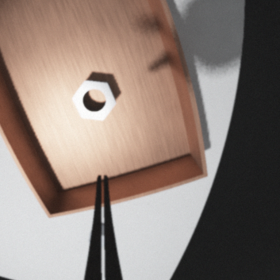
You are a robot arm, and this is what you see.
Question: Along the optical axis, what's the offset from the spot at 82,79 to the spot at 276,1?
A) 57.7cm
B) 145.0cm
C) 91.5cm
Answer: A

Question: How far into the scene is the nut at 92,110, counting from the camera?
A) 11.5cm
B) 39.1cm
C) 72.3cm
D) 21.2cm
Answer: D

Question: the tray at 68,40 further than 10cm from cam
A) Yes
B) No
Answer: A

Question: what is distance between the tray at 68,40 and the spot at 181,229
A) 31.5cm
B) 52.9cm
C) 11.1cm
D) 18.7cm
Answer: A

